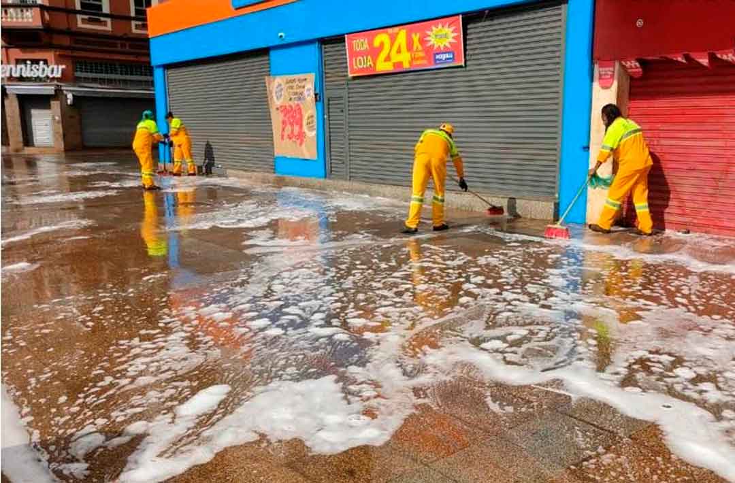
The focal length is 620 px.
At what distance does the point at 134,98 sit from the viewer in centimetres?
3269

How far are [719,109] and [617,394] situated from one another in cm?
546

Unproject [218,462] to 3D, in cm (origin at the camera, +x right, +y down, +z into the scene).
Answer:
(-70, 103, 290)

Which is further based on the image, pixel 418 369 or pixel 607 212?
pixel 607 212

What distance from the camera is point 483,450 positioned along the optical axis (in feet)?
9.70

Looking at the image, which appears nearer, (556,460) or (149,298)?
(556,460)

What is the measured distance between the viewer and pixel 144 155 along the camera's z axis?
14.0m

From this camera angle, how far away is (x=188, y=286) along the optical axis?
19.6 feet

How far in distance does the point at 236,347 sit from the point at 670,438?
274 centimetres

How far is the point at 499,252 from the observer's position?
712cm

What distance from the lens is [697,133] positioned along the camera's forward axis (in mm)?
7680

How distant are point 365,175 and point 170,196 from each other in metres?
4.11

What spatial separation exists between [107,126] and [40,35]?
523 cm

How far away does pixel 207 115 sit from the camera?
1712 cm

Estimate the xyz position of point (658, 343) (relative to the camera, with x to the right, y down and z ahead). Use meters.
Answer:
(1.98, 0.69, 4.21)

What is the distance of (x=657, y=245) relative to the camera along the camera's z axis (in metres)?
7.24

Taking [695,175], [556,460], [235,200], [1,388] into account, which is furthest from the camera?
[235,200]

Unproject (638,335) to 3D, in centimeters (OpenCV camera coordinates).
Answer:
(190, 66, 435)

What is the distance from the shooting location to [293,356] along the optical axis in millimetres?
4156

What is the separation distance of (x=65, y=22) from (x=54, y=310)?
29417mm

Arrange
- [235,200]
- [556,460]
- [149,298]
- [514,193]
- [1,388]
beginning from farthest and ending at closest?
[235,200] > [514,193] > [149,298] > [1,388] > [556,460]

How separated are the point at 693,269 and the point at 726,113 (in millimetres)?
2459

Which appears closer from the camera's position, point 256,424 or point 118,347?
point 256,424
